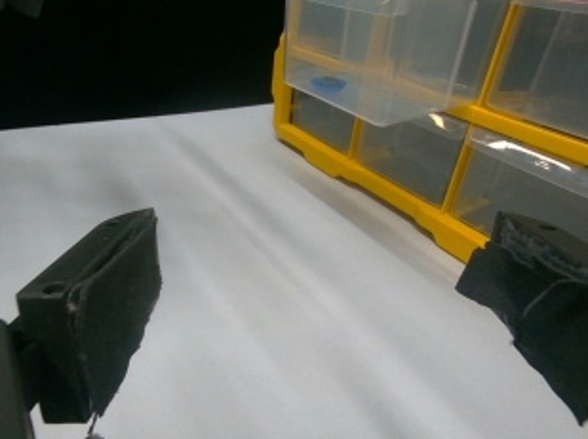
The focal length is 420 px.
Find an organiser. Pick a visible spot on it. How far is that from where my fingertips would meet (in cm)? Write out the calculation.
Where the fingertips would meet: pixel (311, 234), depth ≈ 11.2 cm
Organiser: pixel (392, 42), depth ≈ 24.5 cm
Ahead = object depth - fingertip depth = 24.5 - 11.2 = 13.3 cm
Right of the fingertips ≈ 5.9 cm
Down from the fingertips ≈ -10.6 cm
Total distance = sqrt(ahead^2 + right^2 + down^2) = sqrt(13.3^2 + 5.9^2 + (-10.6)^2) = 18.0 cm
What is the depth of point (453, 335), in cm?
27.2
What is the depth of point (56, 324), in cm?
6.4
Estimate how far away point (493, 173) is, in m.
0.32
